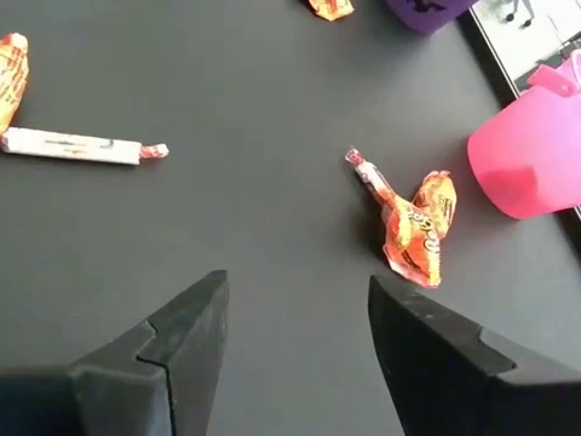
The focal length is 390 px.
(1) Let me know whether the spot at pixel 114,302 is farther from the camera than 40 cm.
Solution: No
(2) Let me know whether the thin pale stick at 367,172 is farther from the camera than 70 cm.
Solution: No
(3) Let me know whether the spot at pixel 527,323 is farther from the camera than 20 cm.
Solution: Yes
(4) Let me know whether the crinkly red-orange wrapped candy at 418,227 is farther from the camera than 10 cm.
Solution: Yes
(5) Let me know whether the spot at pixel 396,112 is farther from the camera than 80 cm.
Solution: No
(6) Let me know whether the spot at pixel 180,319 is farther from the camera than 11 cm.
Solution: No
